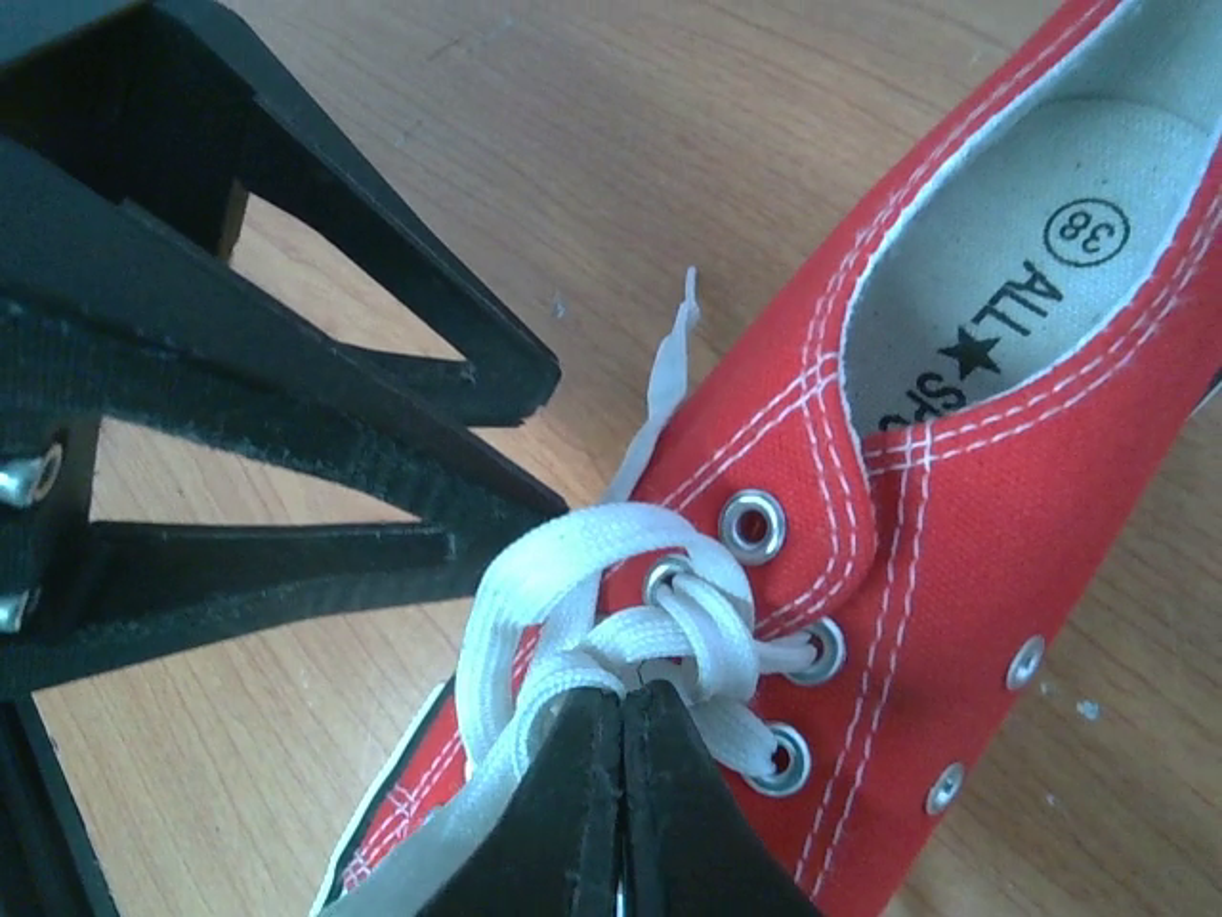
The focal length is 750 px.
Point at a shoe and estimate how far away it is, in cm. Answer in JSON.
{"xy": [881, 516], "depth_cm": 9.6}
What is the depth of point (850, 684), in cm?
9.7
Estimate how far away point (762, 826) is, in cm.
9.8
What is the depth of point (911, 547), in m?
0.094
